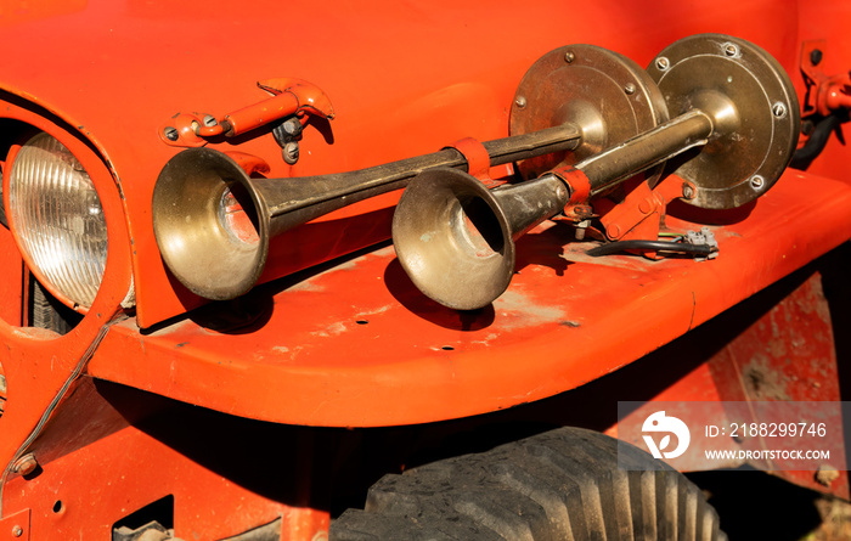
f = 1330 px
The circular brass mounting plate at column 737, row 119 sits 55.0 in from the camera.
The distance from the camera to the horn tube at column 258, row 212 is 41.9 in.
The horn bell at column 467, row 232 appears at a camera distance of 45.4 in.
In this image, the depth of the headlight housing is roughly 46.0 in.
